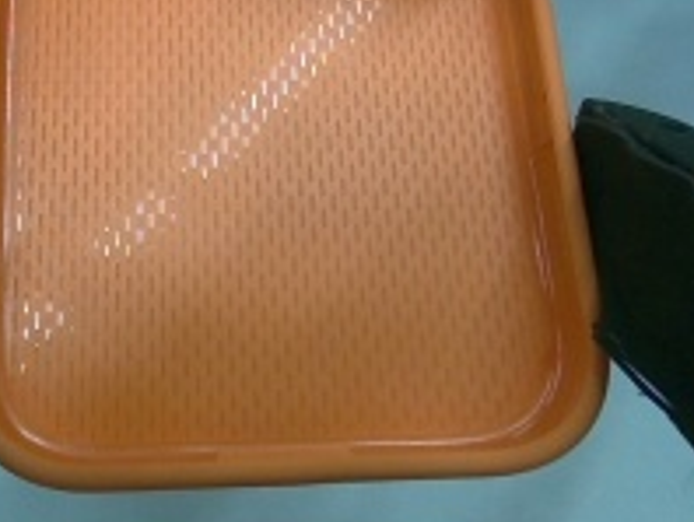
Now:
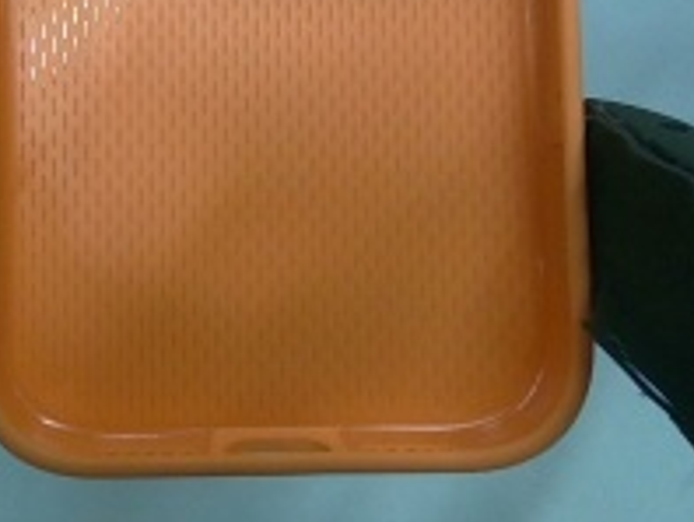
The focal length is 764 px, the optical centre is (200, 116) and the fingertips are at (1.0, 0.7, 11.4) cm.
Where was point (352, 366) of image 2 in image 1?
[362, 377]
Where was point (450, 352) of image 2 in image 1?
[462, 360]
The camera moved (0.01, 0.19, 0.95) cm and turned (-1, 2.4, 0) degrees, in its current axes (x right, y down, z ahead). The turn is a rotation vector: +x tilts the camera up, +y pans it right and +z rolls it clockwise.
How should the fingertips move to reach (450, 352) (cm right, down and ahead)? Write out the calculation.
In image 1: (462, 360)
Lens distortion: small
With the camera's turn undone = (462, 360) rotated by (1, -2.4, 0) degrees = (425, 342)
Shift in x = 425 - 450 = -25 px
Pixels from centre = 425 - 200 = 225 px
Depth = (focal length · move right - pixels from centre · move ahead) / shift = (764 · 0.01 - 225 · 0.95) / (-25) = (7.64 - 213.75) / (-25) = -206.11 / (-25) = 8.2 cm
Right of the camera = (x - centre x) · depth / focal length = (450 - 200) · 8.2 / 764 = 2.7 cm
Down from the camera = (y - centre y) · depth / focal length = (352 - 116) · 8.2 / 764 = 2.5 cm
Offset = (right, down, depth) - fingertips = (2.7, 2.5, 8.2) - (1.0, 0.7, 11.4) = (1.7, 1.8, -3.2) cm
Between the fingers? maybe
